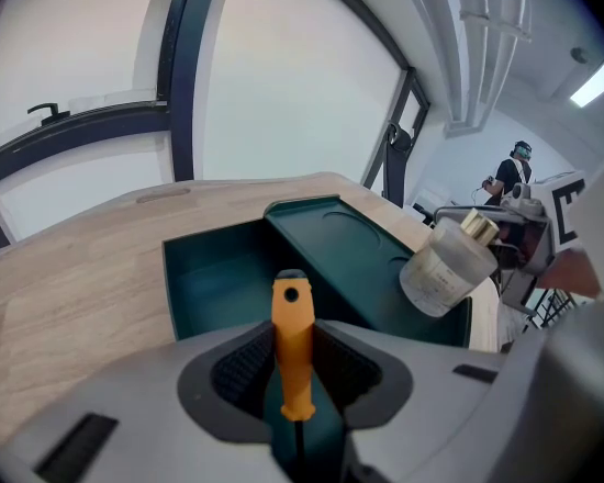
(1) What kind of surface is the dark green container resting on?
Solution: It is resting on a light wood-look tabletop.
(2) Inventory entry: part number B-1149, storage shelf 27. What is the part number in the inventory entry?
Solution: The part number is B-1149.
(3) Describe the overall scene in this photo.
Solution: A gripper holds an orange-handled tool over a dark green container on a light wood-look table. Another gripper on the right holds a clear jar-like container with a gold-coloured cap. Behind them are white panels in dark frames, and a person stands in the background on the right.
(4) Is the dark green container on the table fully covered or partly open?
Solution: Partly open
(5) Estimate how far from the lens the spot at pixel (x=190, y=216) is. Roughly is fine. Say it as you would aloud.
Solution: Twenty-five centimetres
